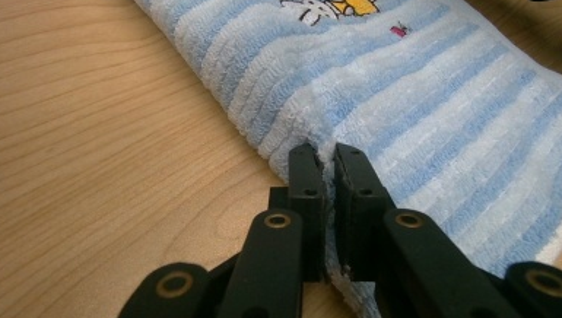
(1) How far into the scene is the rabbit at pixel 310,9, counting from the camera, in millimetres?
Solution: 140
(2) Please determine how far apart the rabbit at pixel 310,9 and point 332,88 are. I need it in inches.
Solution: 2
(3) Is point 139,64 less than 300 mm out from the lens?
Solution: Yes
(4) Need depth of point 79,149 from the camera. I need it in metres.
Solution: 0.11
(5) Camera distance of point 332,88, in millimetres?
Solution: 106
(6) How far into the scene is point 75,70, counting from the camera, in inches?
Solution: 5
